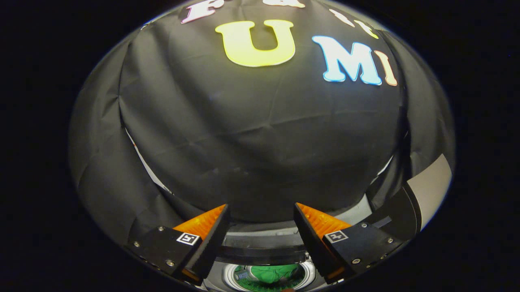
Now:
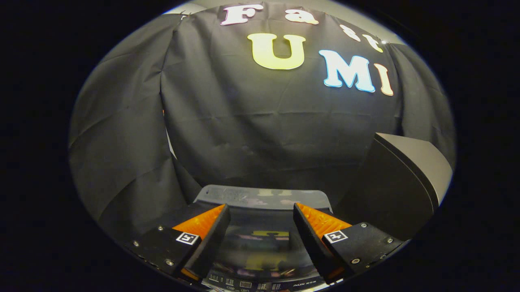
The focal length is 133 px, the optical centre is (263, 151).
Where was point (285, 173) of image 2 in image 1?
[288, 187]
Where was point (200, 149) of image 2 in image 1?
[187, 179]
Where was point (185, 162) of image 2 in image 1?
[177, 191]
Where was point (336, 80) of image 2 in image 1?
[338, 73]
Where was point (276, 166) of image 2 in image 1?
[277, 182]
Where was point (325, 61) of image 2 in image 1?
[321, 50]
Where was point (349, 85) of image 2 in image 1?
[354, 78]
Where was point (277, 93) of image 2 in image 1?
[266, 99]
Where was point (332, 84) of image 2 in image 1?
[333, 78]
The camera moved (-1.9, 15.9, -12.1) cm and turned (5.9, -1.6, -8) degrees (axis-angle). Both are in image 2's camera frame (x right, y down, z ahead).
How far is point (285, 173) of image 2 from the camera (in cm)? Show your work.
Match in image 1: (288, 187)
Lens distortion: too large to triangulate
Depth ≈ 77.3 cm
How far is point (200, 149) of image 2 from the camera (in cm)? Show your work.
Match in image 1: (187, 179)
Lens distortion: too large to triangulate
Depth ≈ 62.8 cm
